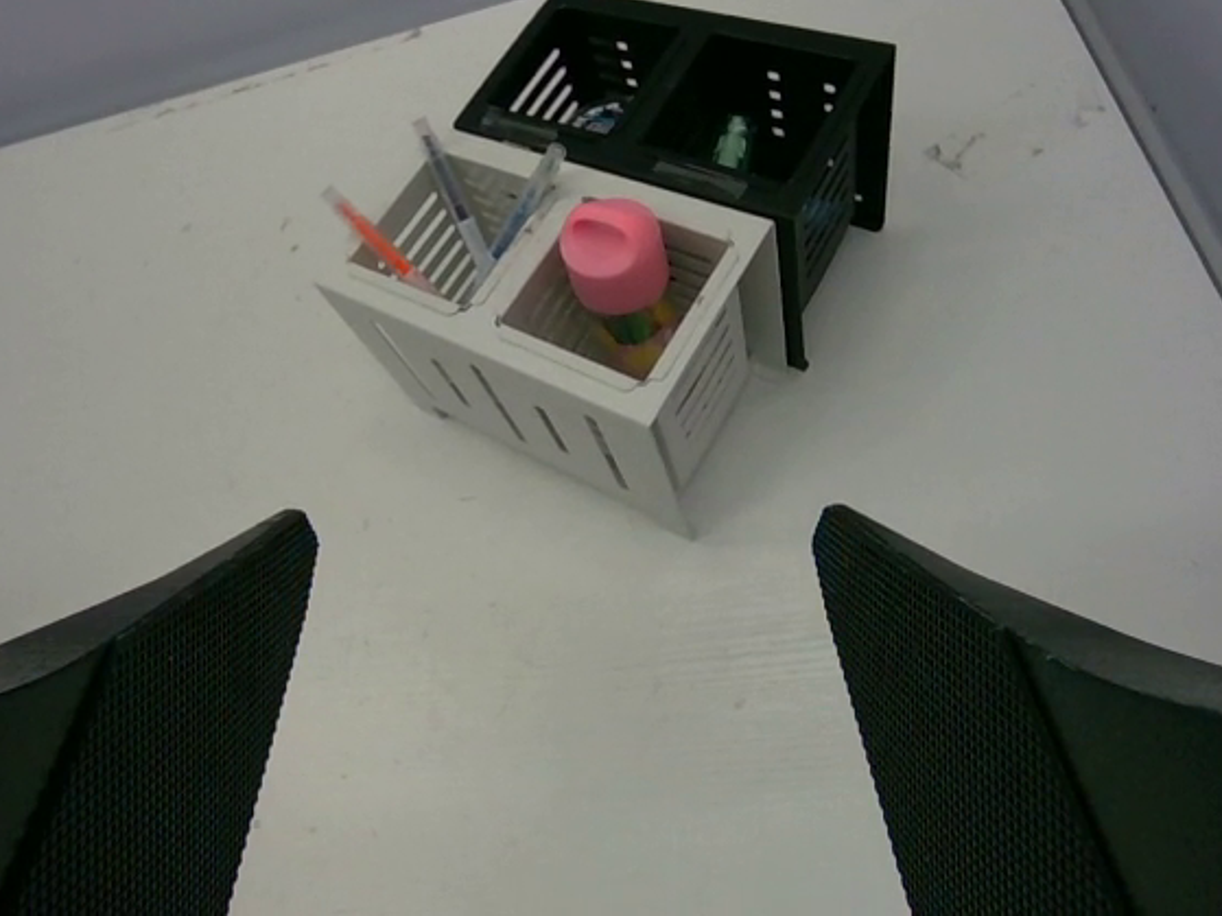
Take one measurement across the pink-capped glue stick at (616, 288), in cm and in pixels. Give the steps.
True size ~ 3.7 cm
Opposite edges: (580, 297), (667, 276)
Size in the image = sqrt((667 - 580)**2 + (297 - 276)**2) = 89 px
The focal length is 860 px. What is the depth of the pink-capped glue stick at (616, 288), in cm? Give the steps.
Depth = focal length * true size / size in the image = 860 * 3.7 / 89 = 35.8 cm
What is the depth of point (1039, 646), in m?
0.08
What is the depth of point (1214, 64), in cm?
46.7
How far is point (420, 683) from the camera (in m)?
0.44
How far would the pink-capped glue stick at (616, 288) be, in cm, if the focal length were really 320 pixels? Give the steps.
Depth = focal length * true size / size in the image = 320 * 3.7 / 89 = 13.3 cm
